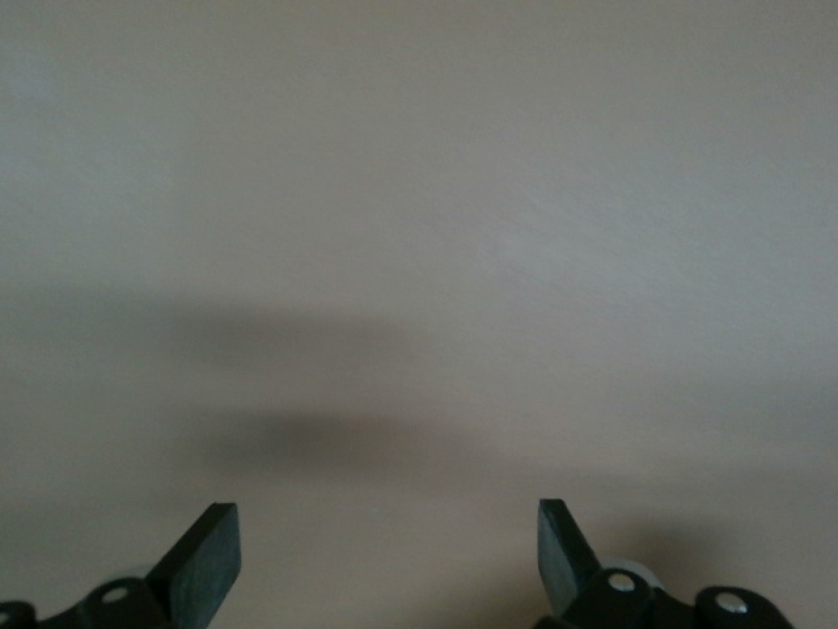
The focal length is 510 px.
How close are the fingertips to the small metal bolt near [728, 602], distance-wise (m)? Use a full sentence.
Answer:
Measured at the fingertips, my distance to the small metal bolt near [728, 602] is 0.098 metres.
